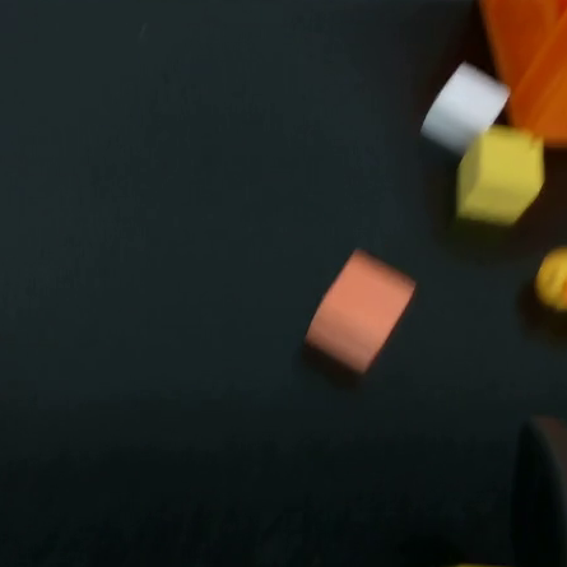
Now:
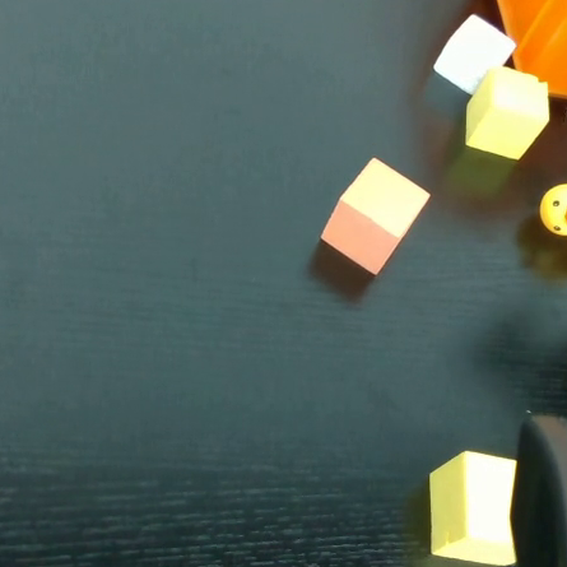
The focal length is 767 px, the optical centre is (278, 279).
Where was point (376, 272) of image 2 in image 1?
[363, 371]
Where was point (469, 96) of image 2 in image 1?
[459, 158]
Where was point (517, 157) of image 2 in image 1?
[512, 223]
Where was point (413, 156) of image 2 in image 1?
[402, 230]
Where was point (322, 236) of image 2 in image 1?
[305, 340]
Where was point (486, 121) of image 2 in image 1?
[476, 192]
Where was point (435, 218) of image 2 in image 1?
[425, 300]
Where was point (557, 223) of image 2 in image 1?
[552, 299]
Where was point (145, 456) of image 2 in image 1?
out of view
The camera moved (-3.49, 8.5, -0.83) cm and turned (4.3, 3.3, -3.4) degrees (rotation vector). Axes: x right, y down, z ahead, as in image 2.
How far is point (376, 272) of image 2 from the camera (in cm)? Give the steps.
Same point in image 1: (363, 371)
Lens distortion: small
Without the rotation = (363, 371) rotated by (-4.3, -3.3, 3.4) degrees = (312, 433)
Parallax in y = 433 - 272 = 161 px
Pixels from centre = 433 - 279 = 154 px
Depth = (focal length · move down - pixels from centre · move ahead) / parallax = (767 · 8.5 - 154 · (-0.83)) / 161 = (6519.5 - (-127.82)) / 161 = 6647.32 / 161 = 41.3 cm
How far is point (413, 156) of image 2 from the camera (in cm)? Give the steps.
Same point in image 1: (402, 230)
Lens distortion: small
Without the rotation = (402, 230) rotated by (-4.3, -3.3, 3.4) degrees = (358, 294)
Parallax in y = 294 - 156 = 138 px
Pixels from centre = 294 - 279 = 15 px
Depth = (focal length · move down - pixels from centre · move ahead) / parallax = (767 · 8.5 - 15 · (-0.83)) / 138 = (6519.5 - (-12.45)) / 138 = 6531.95 / 138 = 47.3 cm
